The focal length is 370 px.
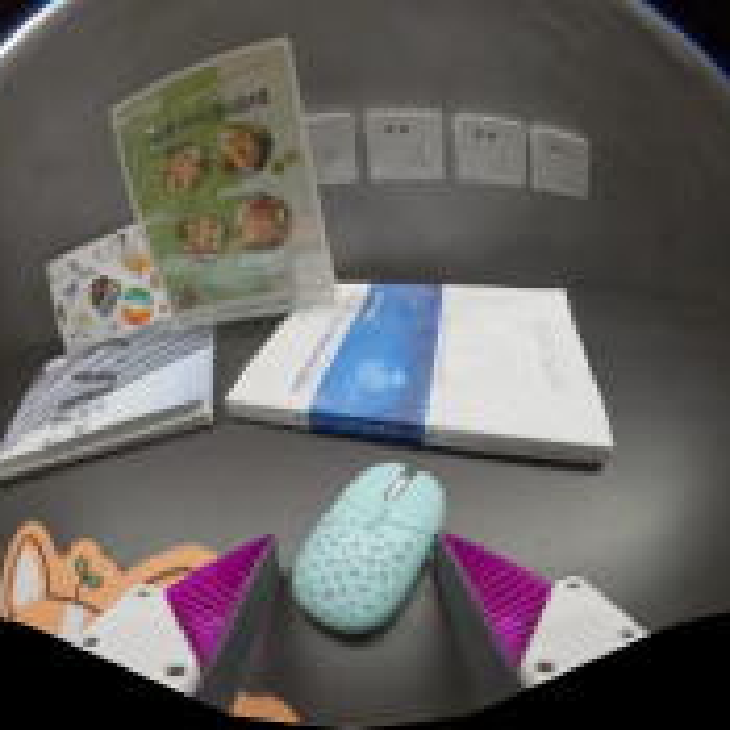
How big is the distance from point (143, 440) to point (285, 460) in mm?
137

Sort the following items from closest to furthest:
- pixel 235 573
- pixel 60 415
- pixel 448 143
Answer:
1. pixel 235 573
2. pixel 60 415
3. pixel 448 143

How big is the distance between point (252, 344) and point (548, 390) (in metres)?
0.301

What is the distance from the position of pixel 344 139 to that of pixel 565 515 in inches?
16.83

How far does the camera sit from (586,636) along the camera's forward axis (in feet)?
0.191

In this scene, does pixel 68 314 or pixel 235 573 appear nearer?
pixel 235 573

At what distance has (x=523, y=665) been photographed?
5.6 cm

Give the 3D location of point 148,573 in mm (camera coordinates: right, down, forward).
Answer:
(-136, 128, 170)

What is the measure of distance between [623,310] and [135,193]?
2.142 feet

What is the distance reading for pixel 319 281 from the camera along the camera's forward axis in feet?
1.301

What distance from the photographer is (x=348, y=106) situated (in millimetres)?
347

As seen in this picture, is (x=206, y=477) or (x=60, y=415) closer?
(x=206, y=477)

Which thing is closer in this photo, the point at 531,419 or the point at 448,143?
the point at 531,419

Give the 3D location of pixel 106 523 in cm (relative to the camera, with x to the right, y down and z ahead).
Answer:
(-19.5, 11.5, 20.3)

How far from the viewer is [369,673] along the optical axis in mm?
131

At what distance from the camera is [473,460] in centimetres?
24.3

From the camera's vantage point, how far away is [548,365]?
0.951ft

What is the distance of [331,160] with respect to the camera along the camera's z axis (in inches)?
15.13

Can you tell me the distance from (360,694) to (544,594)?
0.109 m

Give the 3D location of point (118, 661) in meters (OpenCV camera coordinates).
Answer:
(-0.059, 0.069, 0.047)

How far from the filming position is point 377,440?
265 millimetres

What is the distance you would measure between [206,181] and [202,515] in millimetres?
322

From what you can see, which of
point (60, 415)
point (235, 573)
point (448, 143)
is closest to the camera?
point (235, 573)
